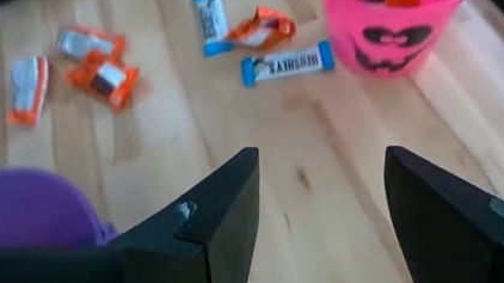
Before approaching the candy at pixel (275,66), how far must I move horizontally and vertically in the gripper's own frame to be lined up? left by 1.3 inches, down by 2.0 inches
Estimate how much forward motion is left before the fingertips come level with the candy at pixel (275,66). around 11.5 inches
